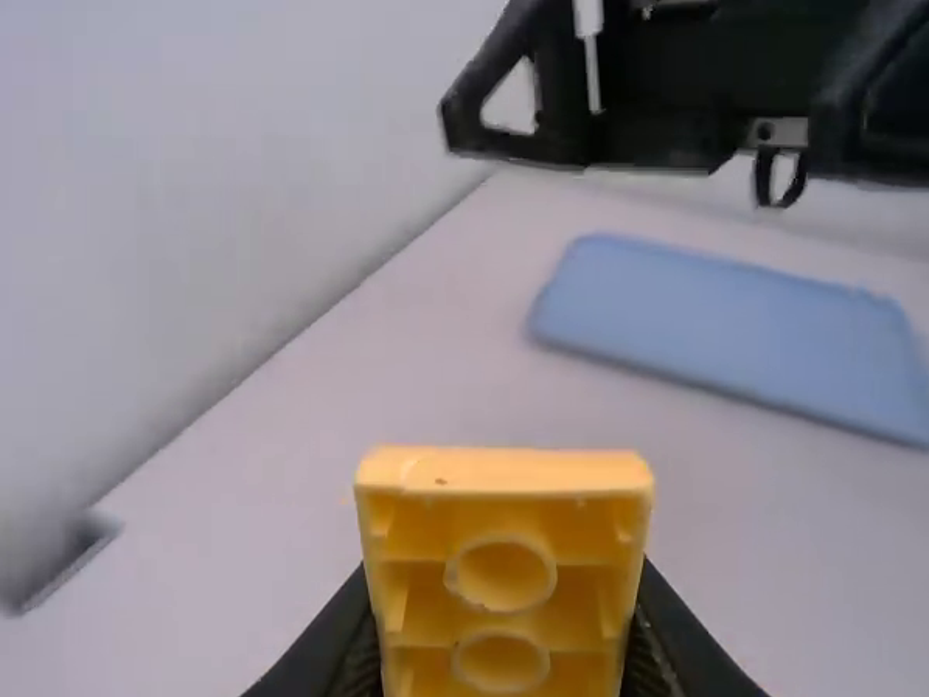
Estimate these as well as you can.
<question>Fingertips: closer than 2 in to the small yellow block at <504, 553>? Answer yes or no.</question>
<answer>Yes</answer>
